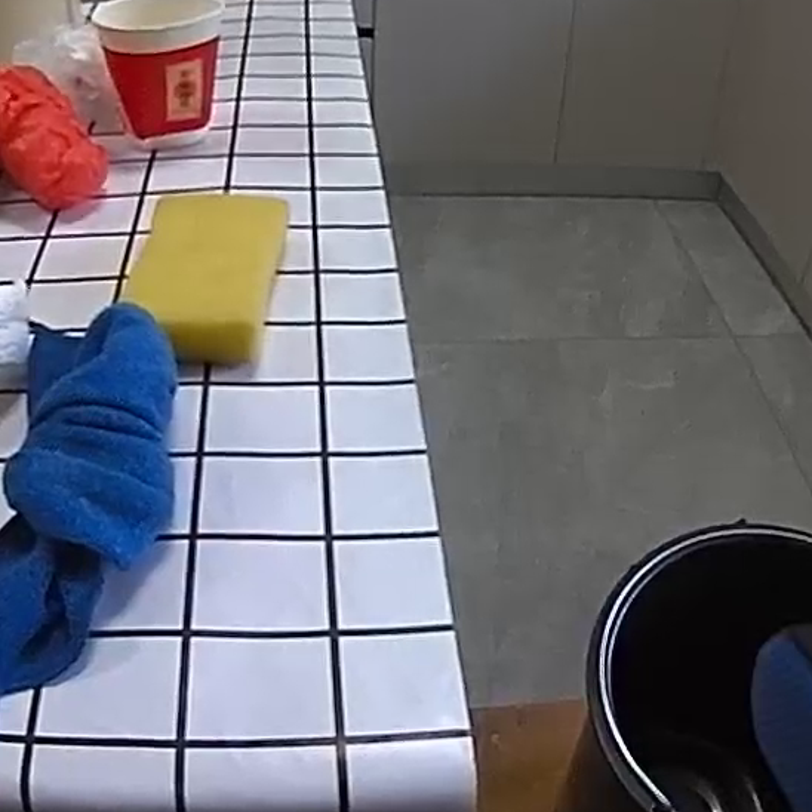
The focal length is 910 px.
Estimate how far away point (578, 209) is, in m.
2.06
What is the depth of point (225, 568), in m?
0.28
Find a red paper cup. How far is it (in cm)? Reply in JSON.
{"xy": [156, 33], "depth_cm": 44.1}
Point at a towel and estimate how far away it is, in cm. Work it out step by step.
Location: (91, 482)
Edge pixels: (5, 477), (160, 528)
Apparent span = √((160 - 5)² + (528 - 477)²) = 163 px
Physical span ≈ 5.1 cm
Depth = focal length × physical span / apparent span = 910 × 5.1 / 163 = 28.5 cm
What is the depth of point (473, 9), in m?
1.75
